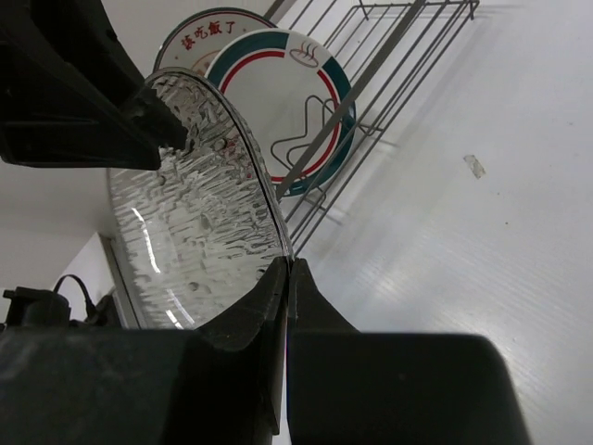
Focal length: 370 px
Prompt: Now find how far the spot at (19, 29) is from the teal-rimmed plate at (269, 93).
(A) 46.7 centimeters
(B) 24.7 centimeters
Response: B

Prompt: Looking at this photo, is the spot at (94, 158) or the teal-rimmed plate at (269, 93) farther from where the picture was taken?
(A) the teal-rimmed plate at (269, 93)
(B) the spot at (94, 158)
Response: A

Prompt: The spot at (451, 228) and the spot at (346, 143): which of them is farther from the lens?
(A) the spot at (451, 228)
(B) the spot at (346, 143)
Response: B

Prompt: Tell me the distance between the camera and the spot at (193, 44).
(A) 84.7 centimeters
(B) 59.1 centimeters
(C) 41.2 centimeters
Response: C

Prompt: Depth estimate for the spot at (336, 214), please.
(A) 23.6 centimeters
(B) 41.3 centimeters
Response: B

Prompt: Tell me which of the spot at (106, 50) and the spot at (19, 29) sits nearer to the lens.
(A) the spot at (106, 50)
(B) the spot at (19, 29)
Response: B

Prompt: What is the Euclidean distance between the spot at (346, 143) and the spot at (94, 158)?
(A) 14.7 centimeters
(B) 27.3 centimeters
(C) 50.6 centimeters
Response: B

